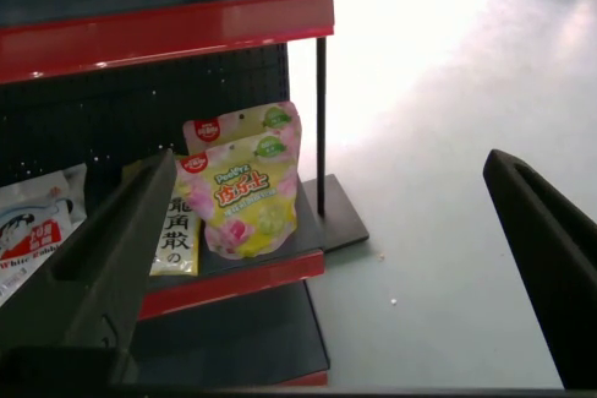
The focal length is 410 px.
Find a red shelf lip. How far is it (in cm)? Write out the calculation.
Pixel: (0, 55)
Opposite edges: (116, 15), (122, 65)
Apparent size = sqrt((122 - 116)**2 + (65 - 15)**2) = 50 px
Physical size ~ 3.9 cm
Depth = focal length * physical size / apparent size = 410 * 3.9 / 50 = 32.0 cm
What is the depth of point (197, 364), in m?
0.98
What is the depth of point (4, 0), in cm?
34.8
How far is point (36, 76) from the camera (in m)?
0.32
